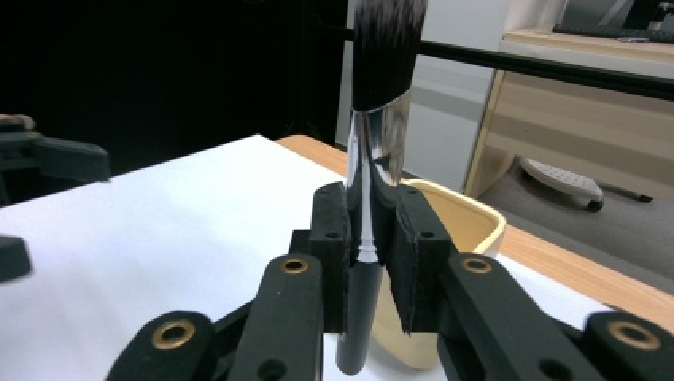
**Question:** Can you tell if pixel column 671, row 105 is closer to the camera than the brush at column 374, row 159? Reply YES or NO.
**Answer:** NO

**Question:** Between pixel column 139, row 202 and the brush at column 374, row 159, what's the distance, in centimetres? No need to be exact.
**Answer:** 42 cm

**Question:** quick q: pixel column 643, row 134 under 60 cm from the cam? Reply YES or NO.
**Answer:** NO

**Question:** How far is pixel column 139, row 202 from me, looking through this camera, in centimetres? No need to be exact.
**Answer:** 42 cm

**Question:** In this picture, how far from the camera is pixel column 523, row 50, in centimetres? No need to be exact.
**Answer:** 115 cm

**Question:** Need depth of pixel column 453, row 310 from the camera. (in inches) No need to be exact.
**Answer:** 3 in

